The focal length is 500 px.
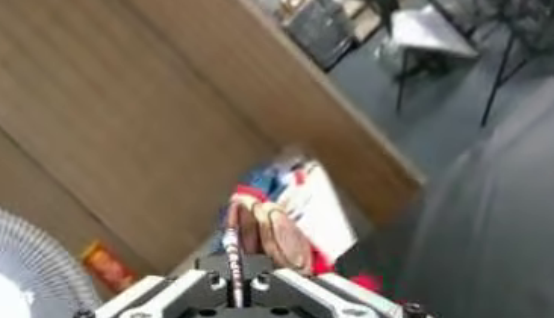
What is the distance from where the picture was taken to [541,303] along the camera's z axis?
1.266ft

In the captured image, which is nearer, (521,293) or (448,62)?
(521,293)

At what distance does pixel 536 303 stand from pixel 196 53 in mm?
1074

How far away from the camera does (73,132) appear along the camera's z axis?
4.383 feet

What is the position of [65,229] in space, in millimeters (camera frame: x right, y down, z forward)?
(-619, 207, 1398)

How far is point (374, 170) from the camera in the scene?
1.145 meters

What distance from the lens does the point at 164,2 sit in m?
1.146

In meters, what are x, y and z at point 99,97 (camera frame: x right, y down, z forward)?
(-0.500, -0.172, 1.343)

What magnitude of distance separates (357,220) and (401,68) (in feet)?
8.578

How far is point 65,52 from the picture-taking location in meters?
1.302

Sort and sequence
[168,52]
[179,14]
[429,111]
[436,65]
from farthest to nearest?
[436,65] → [429,111] → [168,52] → [179,14]

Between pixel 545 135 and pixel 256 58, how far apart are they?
66.1 centimetres

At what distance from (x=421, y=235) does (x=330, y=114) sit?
0.548 meters

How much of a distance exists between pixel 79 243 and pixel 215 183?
0.436 m

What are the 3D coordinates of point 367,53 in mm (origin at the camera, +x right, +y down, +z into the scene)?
(927, -1107, 5353)

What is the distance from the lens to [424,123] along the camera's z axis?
2.993 meters

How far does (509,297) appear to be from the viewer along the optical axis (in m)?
0.411

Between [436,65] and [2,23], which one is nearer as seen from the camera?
[2,23]

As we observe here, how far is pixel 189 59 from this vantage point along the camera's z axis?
1.375m

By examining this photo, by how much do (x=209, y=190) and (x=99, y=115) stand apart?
38.0cm

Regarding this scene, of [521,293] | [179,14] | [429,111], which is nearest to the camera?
[521,293]

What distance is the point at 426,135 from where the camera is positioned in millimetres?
2855

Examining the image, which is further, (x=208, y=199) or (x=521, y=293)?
(x=208, y=199)
